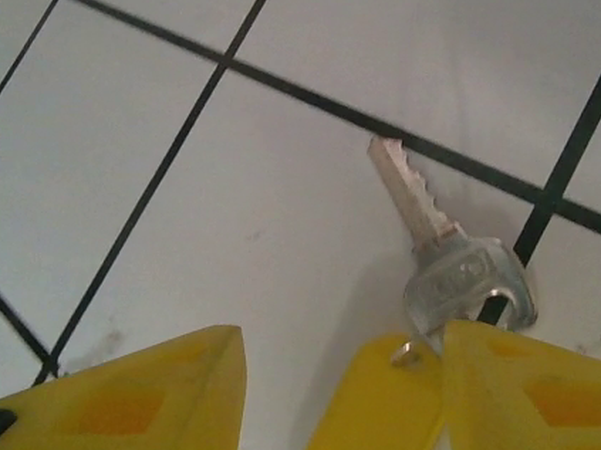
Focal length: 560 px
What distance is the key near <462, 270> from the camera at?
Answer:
approximately 11.5cm
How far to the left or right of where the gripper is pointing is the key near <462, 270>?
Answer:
2.5cm to the right
